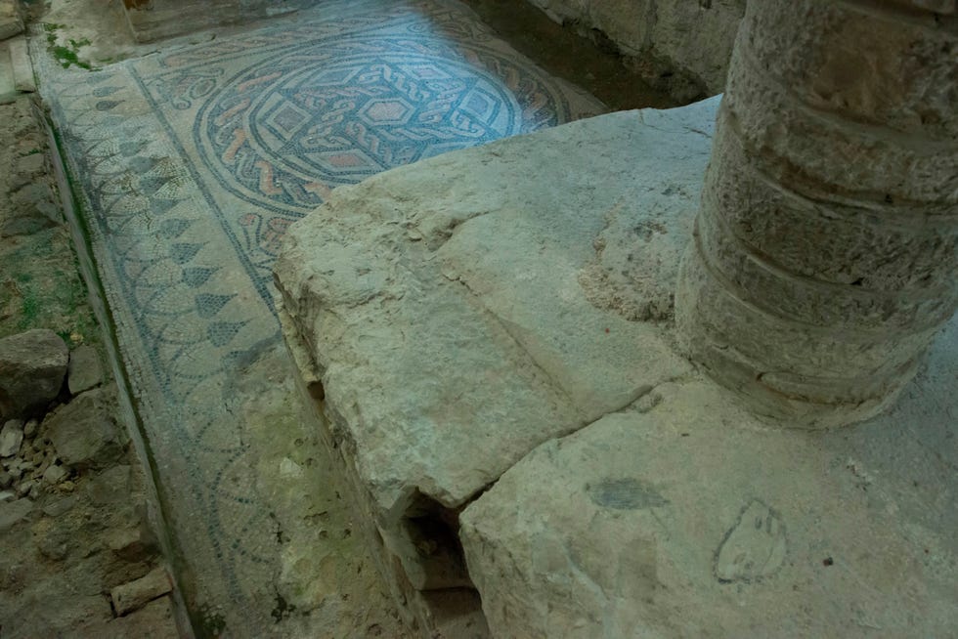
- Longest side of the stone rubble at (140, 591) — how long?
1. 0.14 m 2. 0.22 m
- 1
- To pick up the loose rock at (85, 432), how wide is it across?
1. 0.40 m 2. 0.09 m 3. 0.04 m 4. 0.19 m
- 4
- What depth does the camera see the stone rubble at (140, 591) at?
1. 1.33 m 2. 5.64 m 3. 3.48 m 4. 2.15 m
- 4
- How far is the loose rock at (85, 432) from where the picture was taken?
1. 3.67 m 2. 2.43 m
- 2
